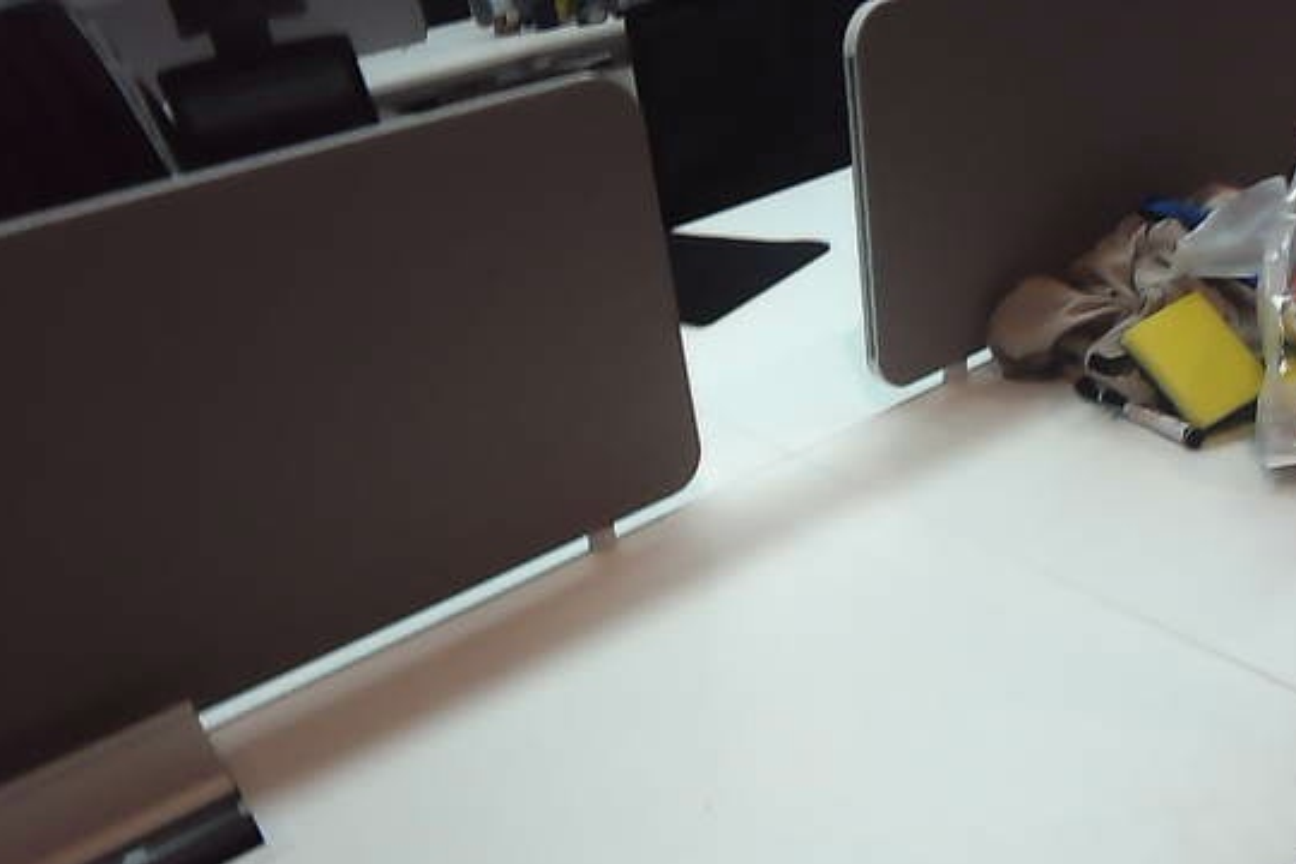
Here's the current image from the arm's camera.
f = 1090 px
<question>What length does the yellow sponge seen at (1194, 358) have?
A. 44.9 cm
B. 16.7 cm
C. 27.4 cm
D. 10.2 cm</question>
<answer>D</answer>
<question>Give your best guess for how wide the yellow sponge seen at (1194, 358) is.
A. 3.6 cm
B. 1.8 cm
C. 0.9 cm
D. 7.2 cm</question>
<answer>D</answer>
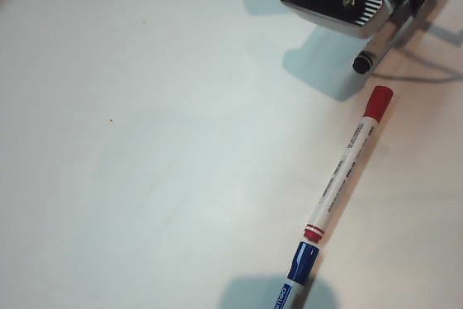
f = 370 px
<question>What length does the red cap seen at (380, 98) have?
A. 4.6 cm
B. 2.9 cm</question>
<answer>B</answer>
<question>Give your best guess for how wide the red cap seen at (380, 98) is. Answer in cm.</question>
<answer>1.7 cm</answer>
